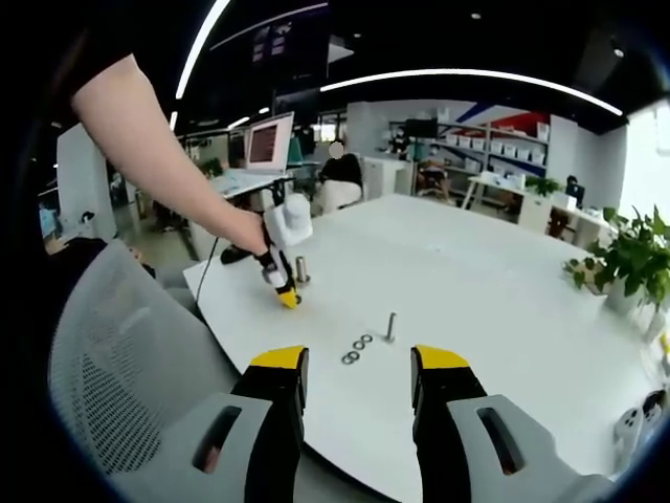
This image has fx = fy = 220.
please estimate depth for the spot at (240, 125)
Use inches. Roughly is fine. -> 170in
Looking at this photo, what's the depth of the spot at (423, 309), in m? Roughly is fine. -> 0.41m
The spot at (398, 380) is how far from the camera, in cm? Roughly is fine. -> 27cm
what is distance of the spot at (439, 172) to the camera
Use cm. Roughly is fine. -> 418cm
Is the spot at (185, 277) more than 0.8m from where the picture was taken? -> No
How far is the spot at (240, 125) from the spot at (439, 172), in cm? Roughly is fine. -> 478cm
